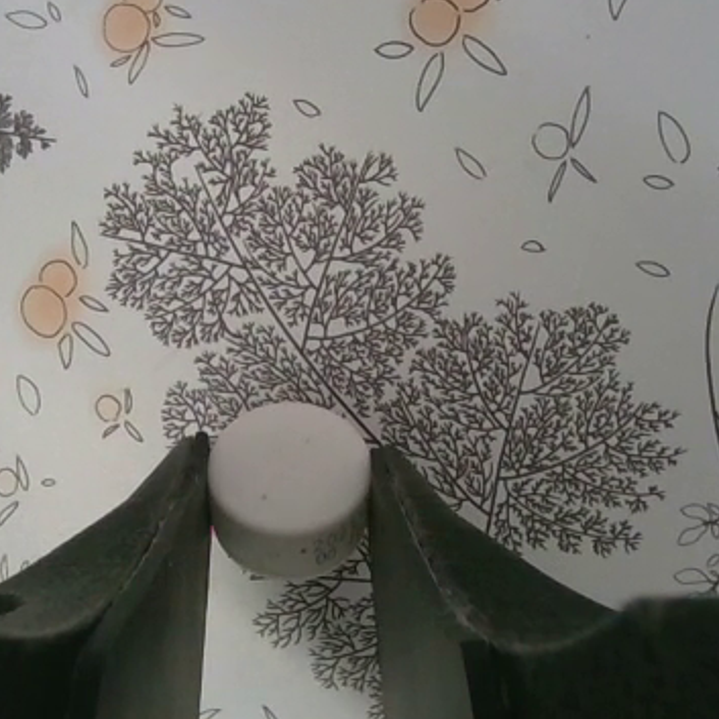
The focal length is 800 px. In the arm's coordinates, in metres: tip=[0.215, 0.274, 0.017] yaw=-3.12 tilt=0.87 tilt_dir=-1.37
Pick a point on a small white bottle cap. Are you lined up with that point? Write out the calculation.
Small white bottle cap: pixel (292, 463)
Spot straight below the gripper: (294, 462)
Offset right in the picture ≈ 0.003 m
Offset up in the picture ≈ 0.002 m
Picture right, in the arm's axes = (cos(yaw), sin(yaw)) = (cos(-3.12), sin(-3.12)) = (-1.000, -0.022)
Picture up, in the arm's axes = (-sin(yaw), cos(yaw)) = (0.022, -1.000)
Move = offset right × picture right + offset up × picture up = 0.003 × (-1.000, -0.022) + 0.002 × (0.022, -1.000) = (-0.003, -0.002) m
New position = tip + move = (0.215, 0.274) + (-0.003, -0.002) = (0.212, 0.272) m
Length of the move = √((-0.003)² + (-0.002)²) = 0.004 m
Lined up (within 0.02 m)? 0.004 < 0.02, so yes
